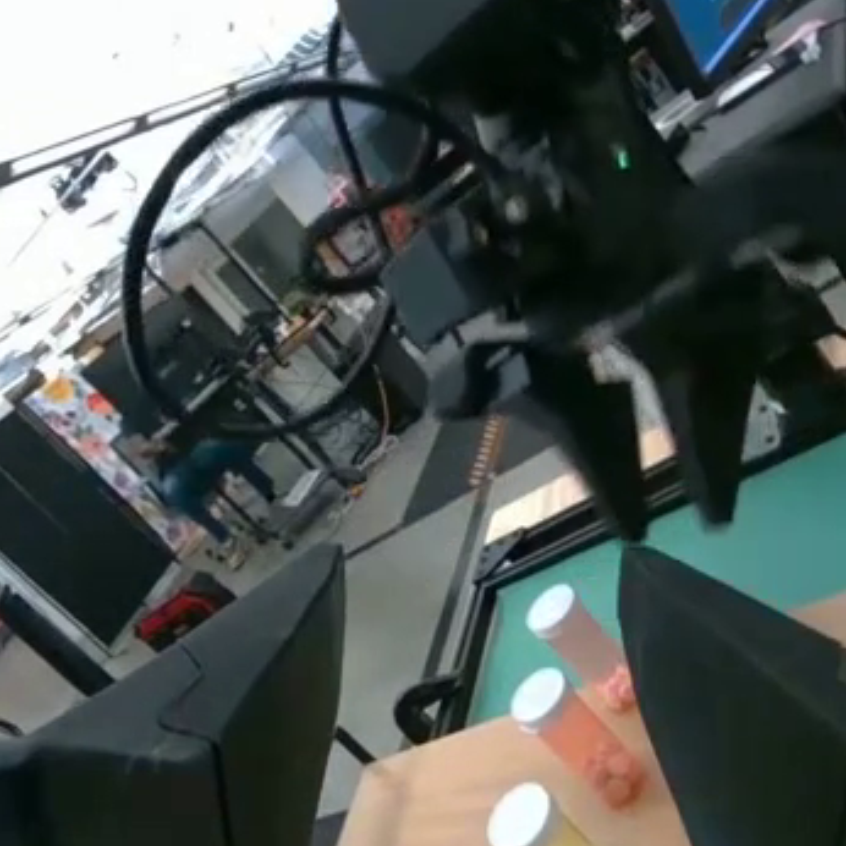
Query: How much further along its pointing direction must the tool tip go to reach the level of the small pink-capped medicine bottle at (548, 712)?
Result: About 6 inches.
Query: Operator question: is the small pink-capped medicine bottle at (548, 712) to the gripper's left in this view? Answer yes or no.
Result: No.
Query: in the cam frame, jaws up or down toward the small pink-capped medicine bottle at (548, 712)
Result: Down.
